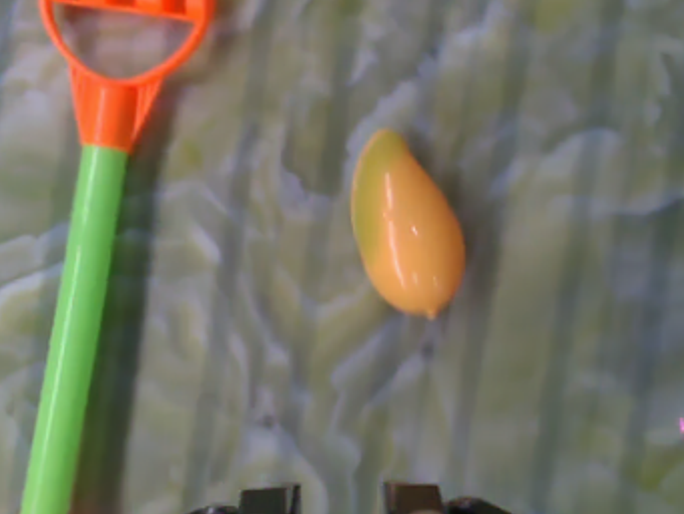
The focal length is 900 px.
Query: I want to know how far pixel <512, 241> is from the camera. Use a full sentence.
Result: The z-distance from the camera to pixel <512, 241> is 42.0cm.
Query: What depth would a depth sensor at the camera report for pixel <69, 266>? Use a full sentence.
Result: The distance between the lens and pixel <69, 266> is 40.1cm.
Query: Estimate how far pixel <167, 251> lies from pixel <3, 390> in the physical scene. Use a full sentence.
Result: The real-world distance between pixel <3, 390> and pixel <167, 251> is approximately 10.0cm.
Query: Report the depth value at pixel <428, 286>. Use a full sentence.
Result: From the lens, pixel <428, 286> is about 39.1cm away.
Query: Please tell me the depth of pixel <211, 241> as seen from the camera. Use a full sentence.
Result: From where the picture was taken, pixel <211, 241> is about 42.2cm away.
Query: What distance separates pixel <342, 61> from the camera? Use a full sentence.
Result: Relative to the camera, pixel <342, 61> sits at a depth of 42.0cm.
